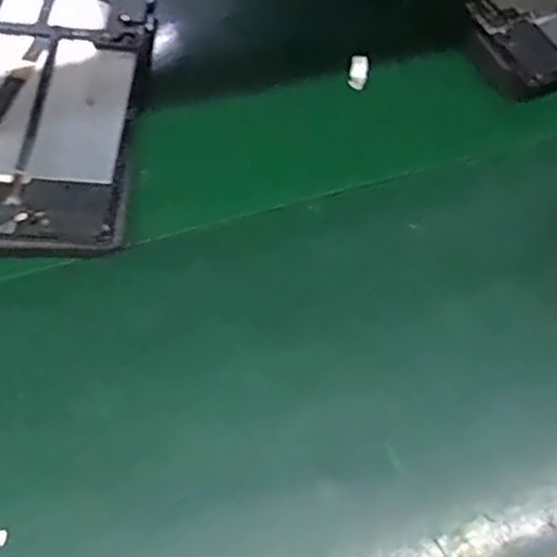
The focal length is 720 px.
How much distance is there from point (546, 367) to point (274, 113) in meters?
0.265

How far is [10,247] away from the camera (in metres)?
0.442

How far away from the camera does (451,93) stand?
0.554 metres

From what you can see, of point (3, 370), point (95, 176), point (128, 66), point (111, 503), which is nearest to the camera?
point (111, 503)

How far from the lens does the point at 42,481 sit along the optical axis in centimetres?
37.9

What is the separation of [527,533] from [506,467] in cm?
3.5

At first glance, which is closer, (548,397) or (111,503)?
(111,503)

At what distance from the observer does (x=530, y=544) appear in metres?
0.383

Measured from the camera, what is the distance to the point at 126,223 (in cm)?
46.4

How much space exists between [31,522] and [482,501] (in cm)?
23.4

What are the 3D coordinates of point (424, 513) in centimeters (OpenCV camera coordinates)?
(7.7, 12.3, 38.7)

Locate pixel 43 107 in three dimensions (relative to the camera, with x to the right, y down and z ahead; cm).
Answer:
(-16.5, -12.0, 50.1)

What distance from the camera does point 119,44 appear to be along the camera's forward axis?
0.539 metres

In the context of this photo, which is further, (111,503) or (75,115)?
(75,115)

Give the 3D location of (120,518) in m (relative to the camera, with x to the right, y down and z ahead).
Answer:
(-0.080, 0.122, 0.374)

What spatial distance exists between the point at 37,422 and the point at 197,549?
110mm

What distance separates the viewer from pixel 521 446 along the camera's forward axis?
1.342 feet

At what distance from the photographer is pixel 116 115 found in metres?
0.497

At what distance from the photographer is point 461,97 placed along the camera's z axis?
550 millimetres

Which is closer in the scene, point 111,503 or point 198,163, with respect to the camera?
point 111,503

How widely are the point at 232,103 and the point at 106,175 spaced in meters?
0.126

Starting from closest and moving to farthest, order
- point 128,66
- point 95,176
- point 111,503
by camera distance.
point 111,503
point 95,176
point 128,66

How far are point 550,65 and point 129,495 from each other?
430 mm
